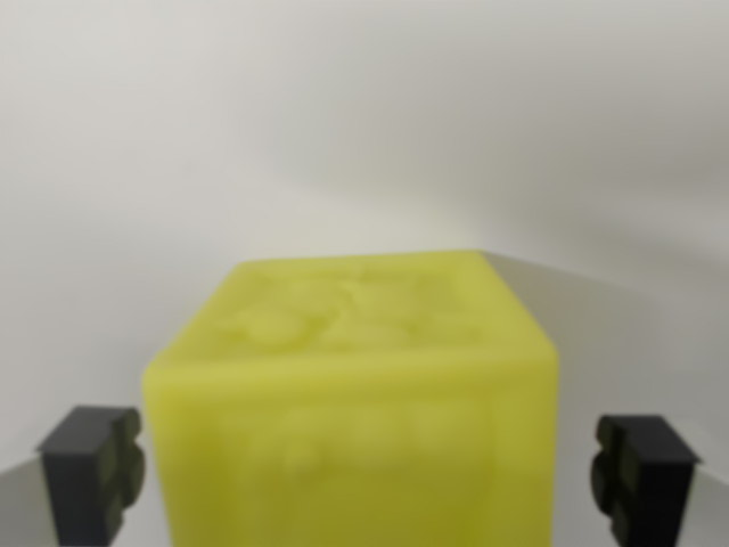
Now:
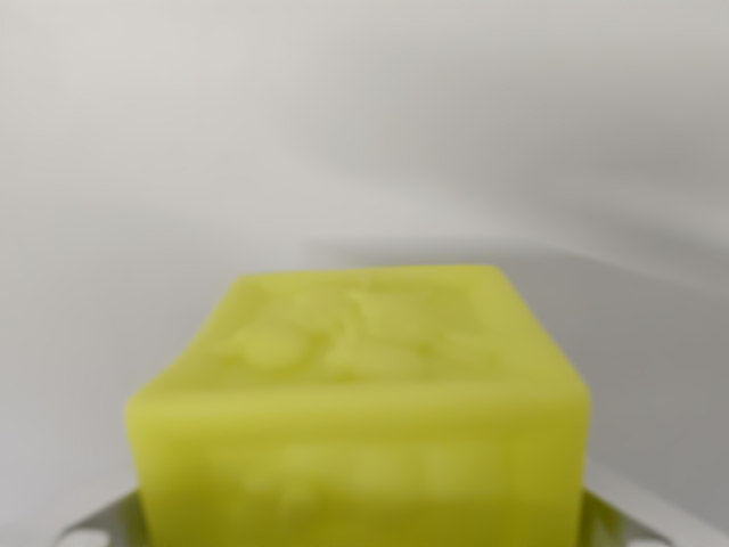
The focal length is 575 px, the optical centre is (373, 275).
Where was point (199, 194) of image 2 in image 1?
[159, 211]
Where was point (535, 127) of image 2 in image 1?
[579, 127]
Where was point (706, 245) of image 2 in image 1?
out of view
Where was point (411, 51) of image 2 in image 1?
[423, 32]
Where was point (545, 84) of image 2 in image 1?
[591, 74]
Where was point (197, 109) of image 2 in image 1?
[154, 106]
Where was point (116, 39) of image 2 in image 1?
[51, 18]
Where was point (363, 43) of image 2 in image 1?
[363, 22]
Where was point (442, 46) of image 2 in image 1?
[462, 25]
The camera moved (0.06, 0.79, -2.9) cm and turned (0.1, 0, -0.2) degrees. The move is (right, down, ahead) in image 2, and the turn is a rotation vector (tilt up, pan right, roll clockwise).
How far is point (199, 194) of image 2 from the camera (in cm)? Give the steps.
In image 1: (159, 211)
Lens distortion: small
Corrected for the turn = (159, 211) rotated by (-0.1, 0, 0.2) degrees = (159, 211)
Parallax in x = 159 - 199 = -40 px
Pixels from centre = 159 - 373 = -214 px
Depth = (focal length * move right - pixels from centre * move ahead) / parallax = (575 * 0.06 - (-214) * (-2.9)) / (-40) = (34.5 - 620.6) / (-40) = -586.1 / (-40) = 14.7 cm
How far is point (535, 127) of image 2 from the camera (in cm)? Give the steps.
In image 1: (579, 127)
Lens distortion: small
Corrected for the turn = (579, 127) rotated by (-0.1, 0, 0.2) degrees = (579, 129)
Parallax in x = 579 - 535 = 44 px
Pixels from centre = 579 - 373 = 206 px
Depth = (focal length * move right - pixels from centre * move ahead) / parallax = (575 * 0.06 - 206 * (-2.9)) / 44 = (34.5 - (-597.4)) / 44 = 631.9 / 44 = 14.4 cm
